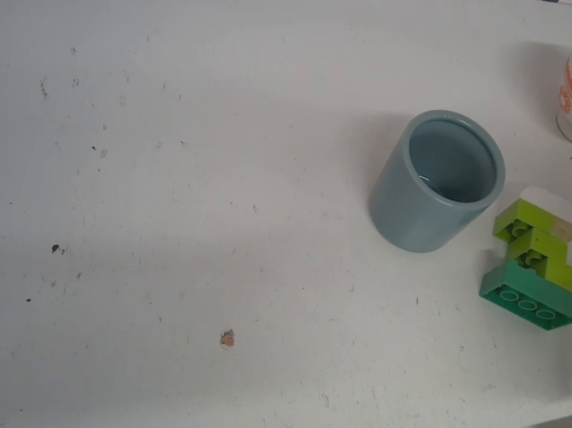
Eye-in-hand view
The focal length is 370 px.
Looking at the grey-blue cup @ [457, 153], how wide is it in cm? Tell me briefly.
Probably around 7 centimetres.
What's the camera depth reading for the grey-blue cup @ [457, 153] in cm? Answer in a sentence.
The camera is 28 centimetres from the grey-blue cup @ [457, 153].
